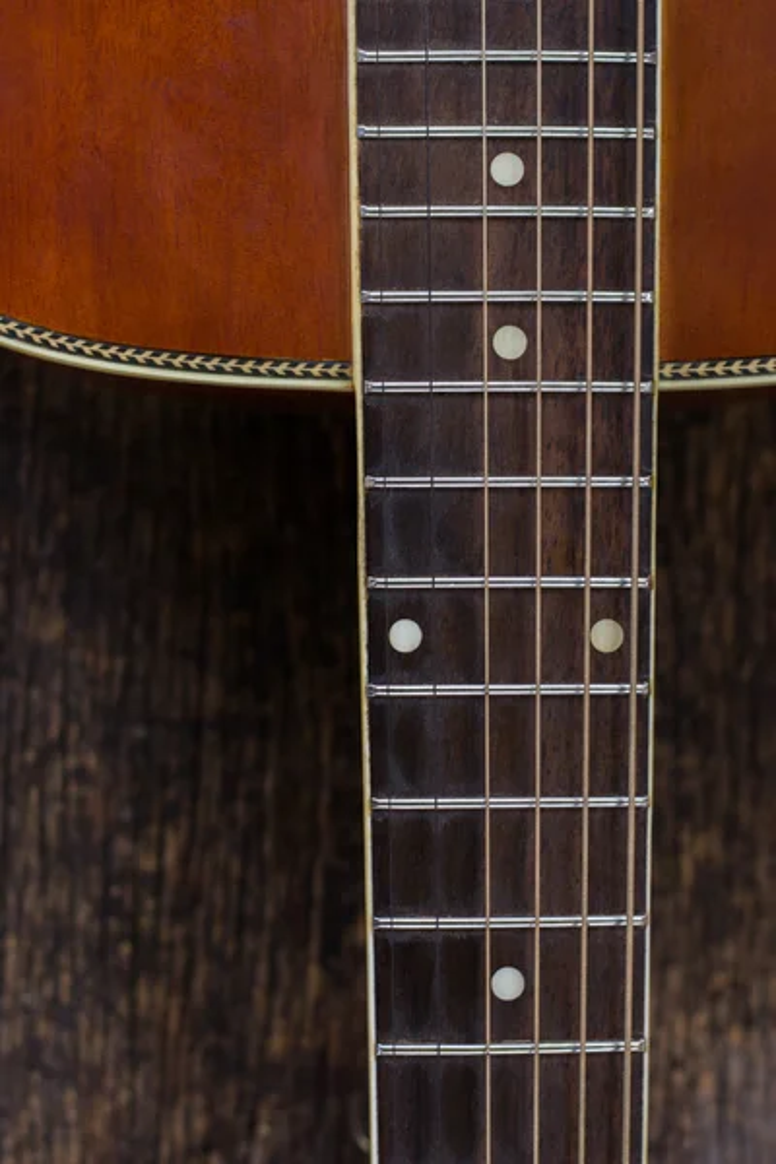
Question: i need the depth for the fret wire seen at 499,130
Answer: About 0.385 m

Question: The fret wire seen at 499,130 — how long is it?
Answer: About 0.054 m

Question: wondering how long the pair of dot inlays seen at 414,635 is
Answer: About 0.043 m

